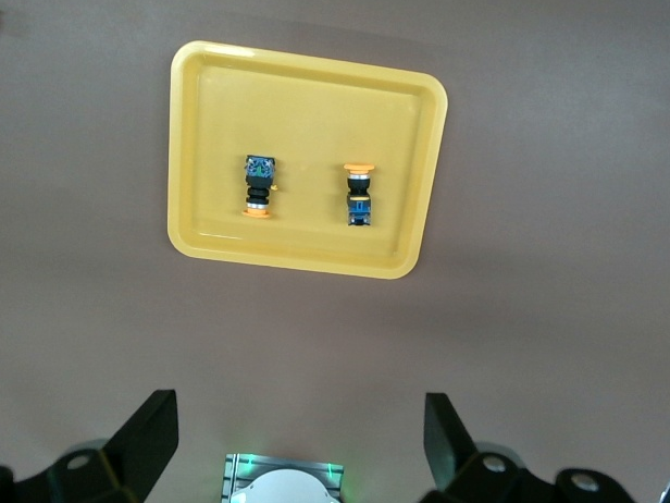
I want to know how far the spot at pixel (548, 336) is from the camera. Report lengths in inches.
Around 25.3 inches.
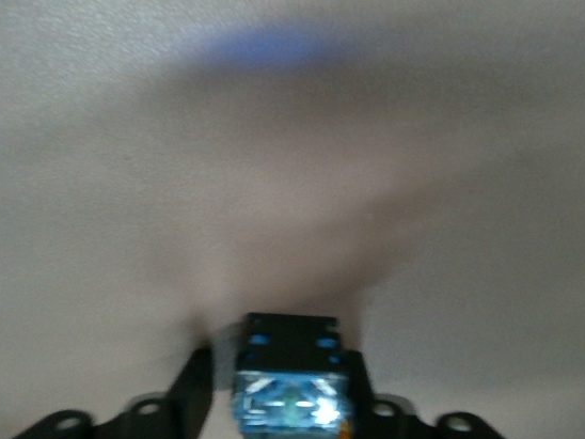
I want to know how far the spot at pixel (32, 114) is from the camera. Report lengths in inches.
Around 4.7 inches.
